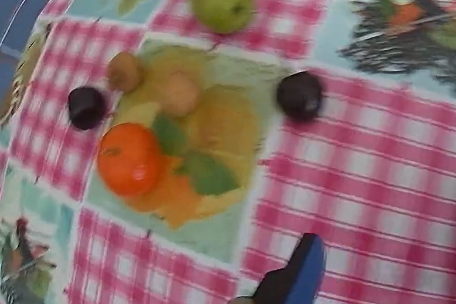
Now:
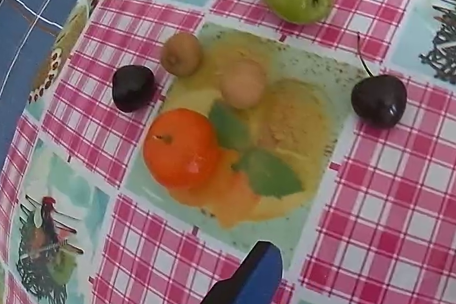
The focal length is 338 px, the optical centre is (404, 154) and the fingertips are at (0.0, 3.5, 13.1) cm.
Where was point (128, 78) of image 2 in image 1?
[81, 99]
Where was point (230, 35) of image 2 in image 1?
[168, 49]
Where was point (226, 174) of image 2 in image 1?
[171, 178]
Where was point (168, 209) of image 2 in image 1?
[124, 217]
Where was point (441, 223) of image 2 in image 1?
[370, 208]
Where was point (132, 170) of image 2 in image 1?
[91, 184]
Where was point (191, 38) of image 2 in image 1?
[132, 56]
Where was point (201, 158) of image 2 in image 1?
[145, 166]
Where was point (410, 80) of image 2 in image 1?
[330, 74]
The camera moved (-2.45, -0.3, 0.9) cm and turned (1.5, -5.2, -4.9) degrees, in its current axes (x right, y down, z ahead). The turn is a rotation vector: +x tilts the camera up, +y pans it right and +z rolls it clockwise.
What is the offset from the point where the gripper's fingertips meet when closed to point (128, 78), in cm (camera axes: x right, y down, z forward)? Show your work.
In image 1: (81, 99)
Lens distortion: too large to triangulate
Estimated depth ≈ 14.3 cm
Right of the camera ≈ -16.0 cm
Down from the camera ≈ -4.4 cm
From the fingertips = (right, down, depth) - fingertips = (-16.0, -4.4, 14.3) - (0.0, 3.5, 13.1) = (-16.0, -7.9, 1.2) cm
Would closing now pinch that exact spot? no
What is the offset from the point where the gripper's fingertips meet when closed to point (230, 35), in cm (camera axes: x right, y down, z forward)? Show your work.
In image 1: (168, 49)
Lens distortion: too large to triangulate
Estimated depth ≈ 17.8 cm
Right of the camera ≈ -10.7 cm
Down from the camera ≈ -7.3 cm
From the fingertips = (right, down, depth) - fingertips = (-10.7, -7.3, 17.8) - (0.0, 3.5, 13.1) = (-10.7, -10.8, 4.7) cm
Would closing now pinch that exact spot? no
